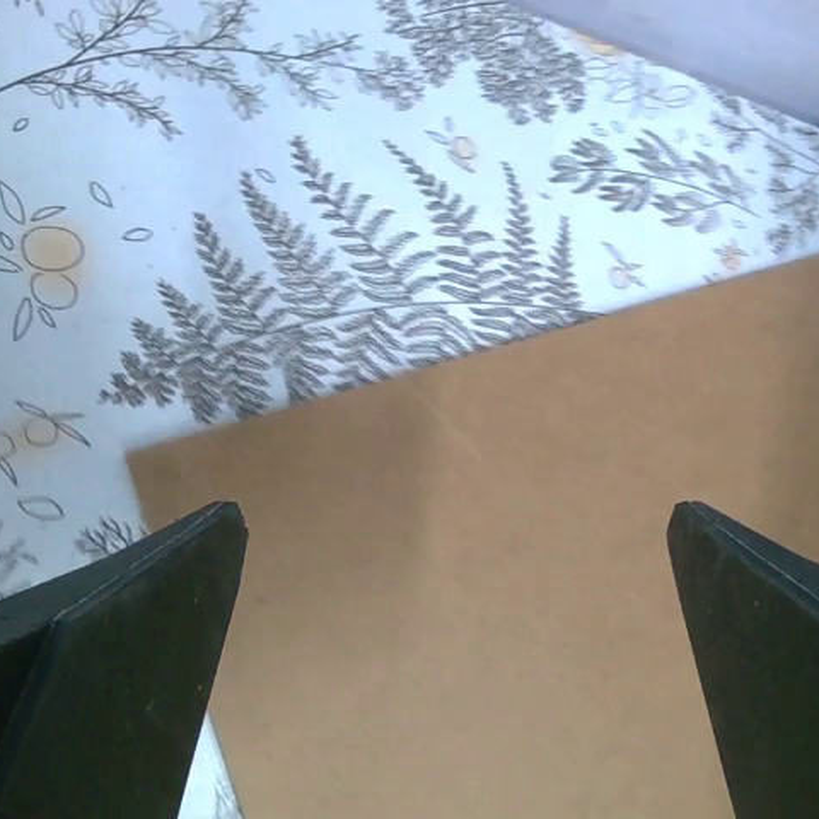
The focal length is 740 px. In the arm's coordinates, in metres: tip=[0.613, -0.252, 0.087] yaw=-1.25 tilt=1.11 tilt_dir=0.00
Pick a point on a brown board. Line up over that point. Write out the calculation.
Brown board: at (459, 681)
Going straight down, the gripper lands at: (338, 512)
Offset right in the image ≈ 0.041 m
Offset up in the image ≈ -0.049 m
Image right, in the arm's axes = (cos(yaw), sin(yaw)) = (cos(-1.25), sin(-1.25)) = (0.315, -0.949)
Image up, in the arm's axes = (-sin(yaw), cos(yaw)) = (0.949, 0.315)
Move = offset right × image right + offset up × image up = 0.041 × (0.315, -0.949) + (-0.049) × (0.949, 0.315) = (-0.034, -0.054) m
New position = tip + move = (0.613, -0.252) + (-0.034, -0.054) = (0.579, -0.306) m
Length of the move = √((-0.034)² + (-0.054)²) = 0.064 m
Lined up to begin with (within 0.02 m)? 0.064 ≥ 0.02, so no
